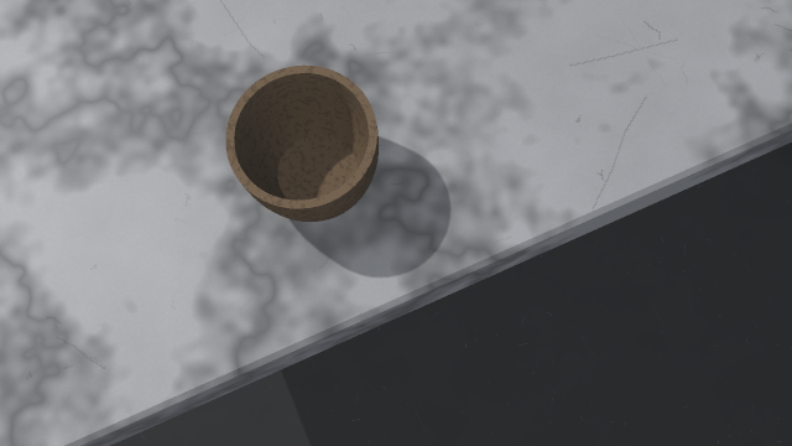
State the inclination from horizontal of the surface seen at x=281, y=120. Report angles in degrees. roughly 75°
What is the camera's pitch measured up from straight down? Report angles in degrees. roughly 15°
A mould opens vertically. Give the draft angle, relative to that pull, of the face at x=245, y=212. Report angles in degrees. roughly 90°
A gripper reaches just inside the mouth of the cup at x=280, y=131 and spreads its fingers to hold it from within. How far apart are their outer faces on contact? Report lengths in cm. roughly 4.3 cm
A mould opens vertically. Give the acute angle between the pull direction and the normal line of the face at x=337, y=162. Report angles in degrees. roughly 0°
